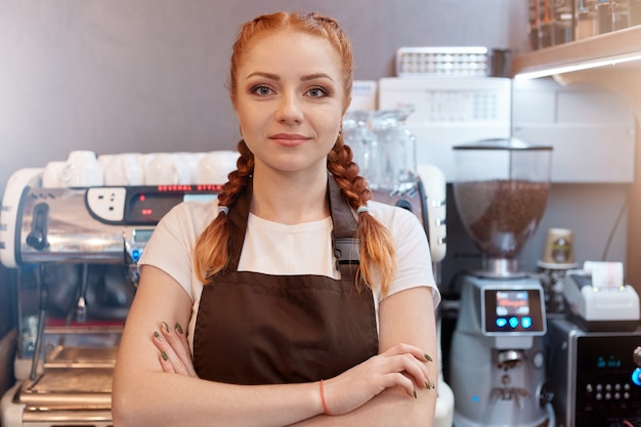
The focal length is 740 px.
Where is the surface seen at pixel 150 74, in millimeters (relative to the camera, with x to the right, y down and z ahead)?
(-631, -515, 2746)

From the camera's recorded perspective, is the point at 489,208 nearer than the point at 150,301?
No

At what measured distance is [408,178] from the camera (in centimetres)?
224

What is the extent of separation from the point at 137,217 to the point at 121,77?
0.85 meters

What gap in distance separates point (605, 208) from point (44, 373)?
2076 mm

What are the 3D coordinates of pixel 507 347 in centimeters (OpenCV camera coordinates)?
(58, 42, 231)

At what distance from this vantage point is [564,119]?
105 inches

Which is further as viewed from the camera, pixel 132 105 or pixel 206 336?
pixel 132 105

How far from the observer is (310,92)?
1.50 meters

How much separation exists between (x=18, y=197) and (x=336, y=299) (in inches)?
42.7

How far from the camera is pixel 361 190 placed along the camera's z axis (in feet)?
5.47

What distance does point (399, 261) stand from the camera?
5.15 feet

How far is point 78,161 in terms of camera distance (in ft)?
7.25

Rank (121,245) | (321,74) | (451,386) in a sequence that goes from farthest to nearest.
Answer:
(451,386)
(121,245)
(321,74)

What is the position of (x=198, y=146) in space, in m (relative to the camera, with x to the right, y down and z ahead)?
(-0.46, -0.25, 2.79)

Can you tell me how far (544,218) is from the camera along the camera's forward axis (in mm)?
2865

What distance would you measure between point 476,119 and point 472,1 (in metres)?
0.47

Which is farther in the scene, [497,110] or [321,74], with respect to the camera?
[497,110]

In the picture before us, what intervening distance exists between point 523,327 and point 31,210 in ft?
4.91

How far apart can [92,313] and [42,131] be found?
856 mm

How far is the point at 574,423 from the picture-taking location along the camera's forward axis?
2.25 m

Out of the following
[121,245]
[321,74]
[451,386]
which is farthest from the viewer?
[451,386]

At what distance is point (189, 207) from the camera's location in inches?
65.5
